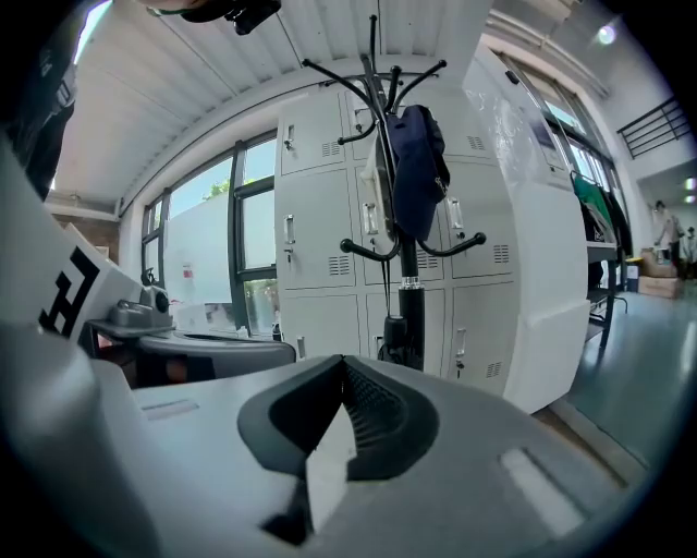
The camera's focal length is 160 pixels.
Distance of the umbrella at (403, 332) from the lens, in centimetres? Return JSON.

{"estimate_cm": 27.4}

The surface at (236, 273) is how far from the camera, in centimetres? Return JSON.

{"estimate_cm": 142.4}

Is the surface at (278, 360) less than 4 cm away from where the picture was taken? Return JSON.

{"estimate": false}

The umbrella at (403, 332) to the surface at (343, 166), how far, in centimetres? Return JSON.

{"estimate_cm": 55.9}

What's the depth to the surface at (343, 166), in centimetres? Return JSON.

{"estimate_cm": 51.9}

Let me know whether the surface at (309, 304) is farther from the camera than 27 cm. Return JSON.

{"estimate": true}

